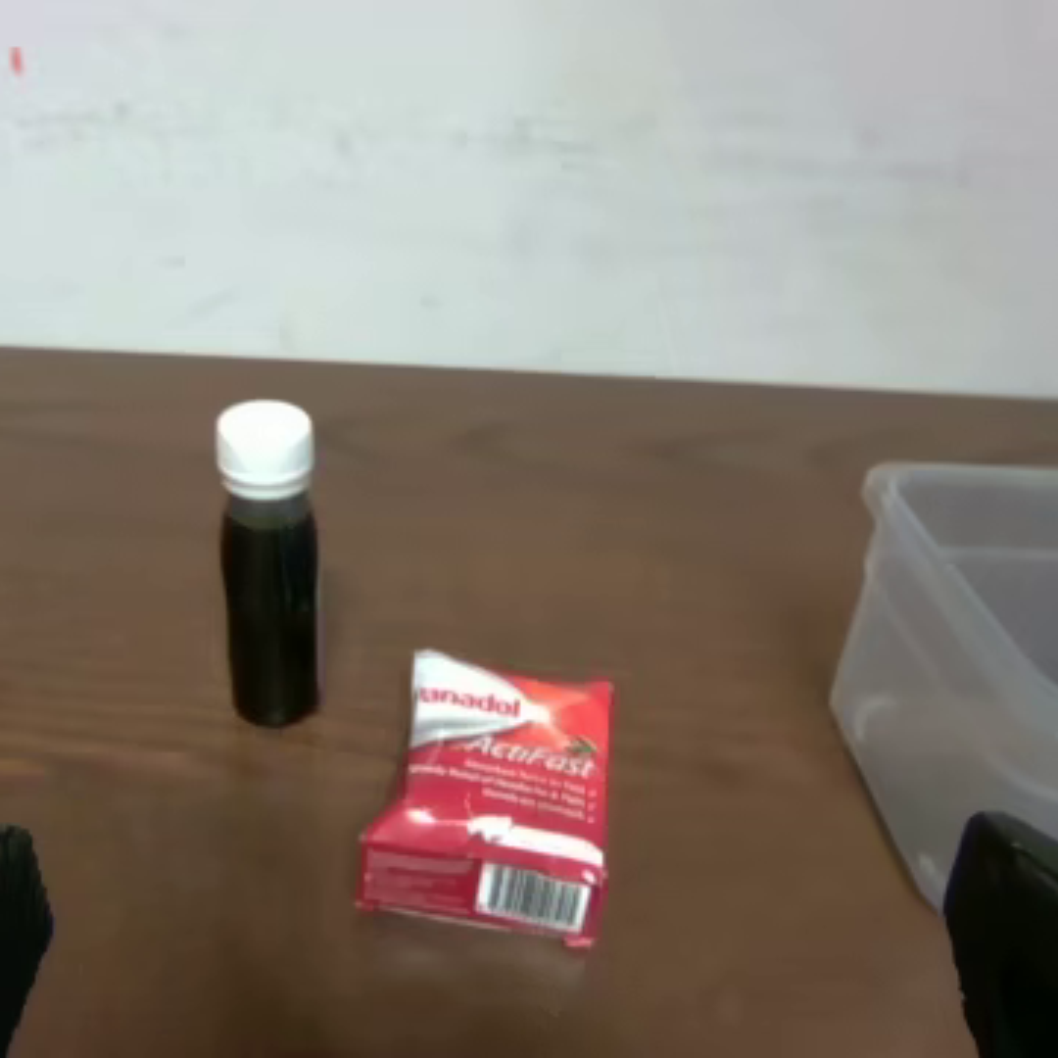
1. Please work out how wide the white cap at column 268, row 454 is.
1.1 inches
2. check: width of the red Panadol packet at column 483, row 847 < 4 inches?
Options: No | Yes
Yes
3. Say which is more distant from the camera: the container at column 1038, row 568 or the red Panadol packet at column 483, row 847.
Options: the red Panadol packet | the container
the container
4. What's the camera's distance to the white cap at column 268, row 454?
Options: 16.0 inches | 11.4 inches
11.4 inches
